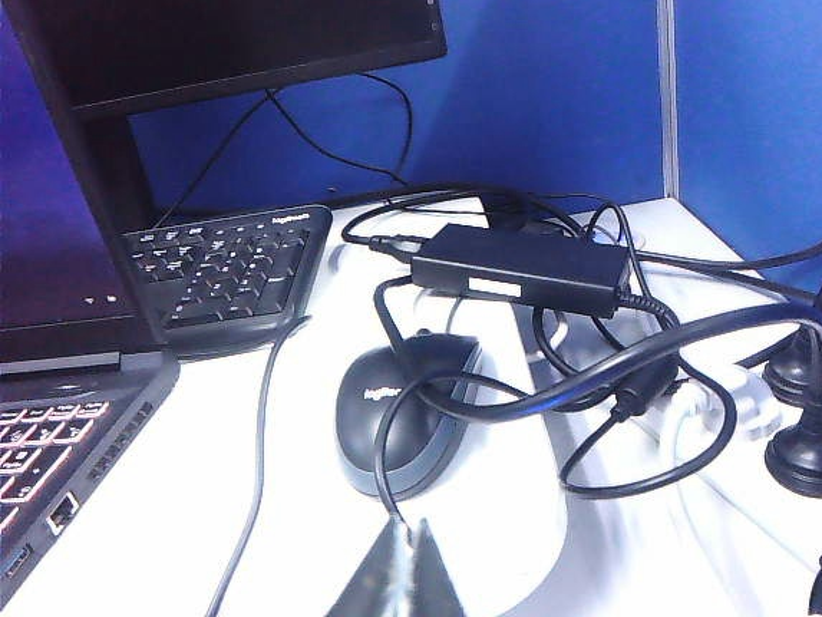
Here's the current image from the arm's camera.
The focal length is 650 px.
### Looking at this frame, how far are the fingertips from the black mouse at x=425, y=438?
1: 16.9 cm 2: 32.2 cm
1

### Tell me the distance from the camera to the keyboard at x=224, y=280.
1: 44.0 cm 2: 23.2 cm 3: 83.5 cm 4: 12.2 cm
1

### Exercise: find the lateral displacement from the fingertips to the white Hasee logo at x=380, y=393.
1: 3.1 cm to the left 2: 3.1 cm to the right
1

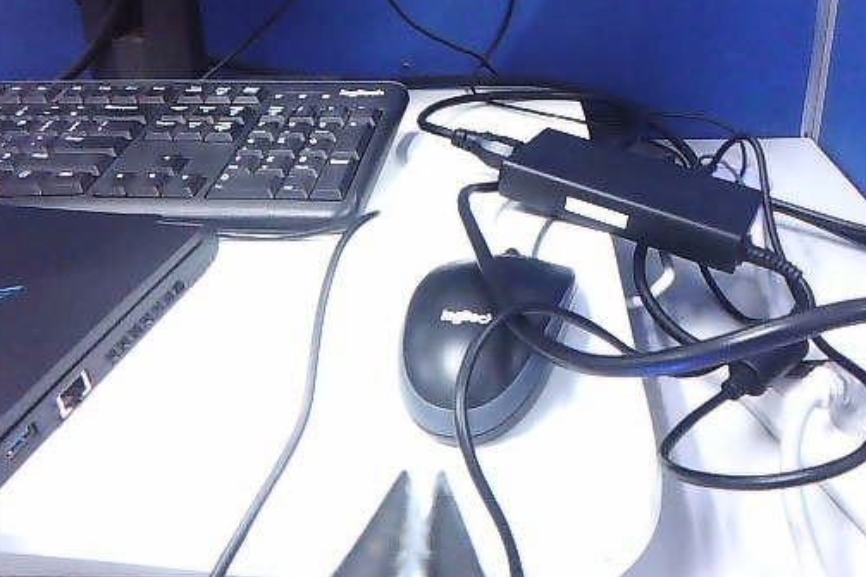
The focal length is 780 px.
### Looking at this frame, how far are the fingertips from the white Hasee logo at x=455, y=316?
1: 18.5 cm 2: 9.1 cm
1

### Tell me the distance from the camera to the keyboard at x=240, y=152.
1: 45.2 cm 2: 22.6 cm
1

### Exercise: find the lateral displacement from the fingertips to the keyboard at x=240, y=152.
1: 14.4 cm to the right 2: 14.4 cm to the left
2

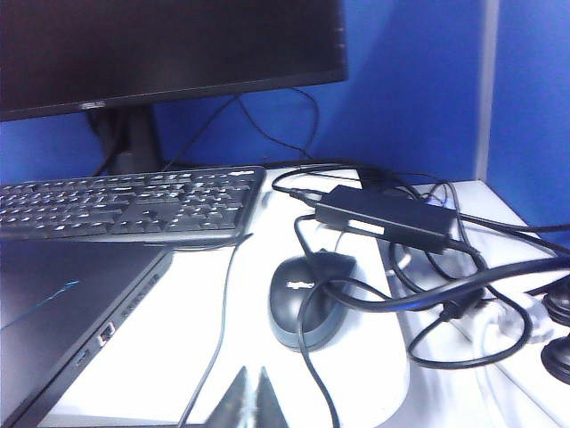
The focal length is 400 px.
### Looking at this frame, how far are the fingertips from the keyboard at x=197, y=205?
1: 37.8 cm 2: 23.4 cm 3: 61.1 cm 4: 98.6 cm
1

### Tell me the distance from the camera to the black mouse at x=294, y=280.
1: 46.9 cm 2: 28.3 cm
2

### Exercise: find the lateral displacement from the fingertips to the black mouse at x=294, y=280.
0.9 cm to the right

